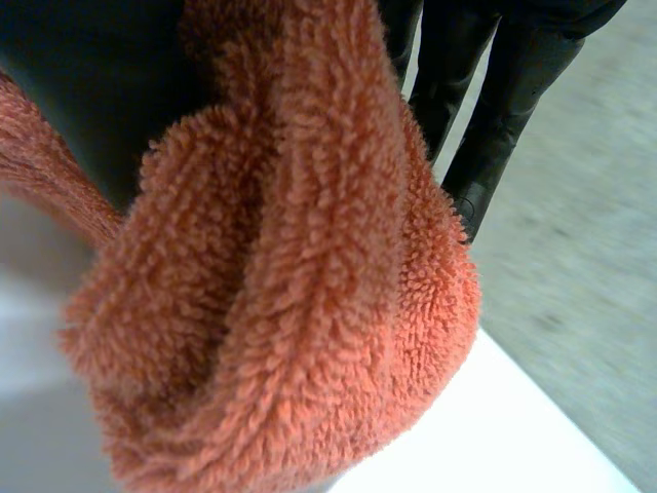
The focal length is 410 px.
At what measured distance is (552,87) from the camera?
55.8cm

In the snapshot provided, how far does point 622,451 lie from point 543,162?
379 mm

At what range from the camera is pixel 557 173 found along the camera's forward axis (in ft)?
1.801

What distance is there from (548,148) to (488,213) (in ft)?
0.386

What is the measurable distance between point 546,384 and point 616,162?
305 mm

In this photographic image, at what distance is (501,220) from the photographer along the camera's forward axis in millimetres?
582

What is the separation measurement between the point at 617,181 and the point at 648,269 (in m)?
0.116

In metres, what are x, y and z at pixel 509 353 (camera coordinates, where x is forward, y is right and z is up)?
(0.567, 0.260, -0.156)

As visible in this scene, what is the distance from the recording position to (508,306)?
569 mm

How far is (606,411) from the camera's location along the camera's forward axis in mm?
505

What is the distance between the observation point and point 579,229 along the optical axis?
1.746ft

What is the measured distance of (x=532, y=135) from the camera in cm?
56.8

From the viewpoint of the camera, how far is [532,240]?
1.835 feet

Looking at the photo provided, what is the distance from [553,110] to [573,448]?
0.425m

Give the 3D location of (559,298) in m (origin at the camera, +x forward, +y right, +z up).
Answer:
(0.539, 0.315, -0.074)

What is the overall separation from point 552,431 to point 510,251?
0.251 metres

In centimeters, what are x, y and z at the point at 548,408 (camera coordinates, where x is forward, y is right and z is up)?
(45.2, 25.2, -18.6)

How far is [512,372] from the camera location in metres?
0.458
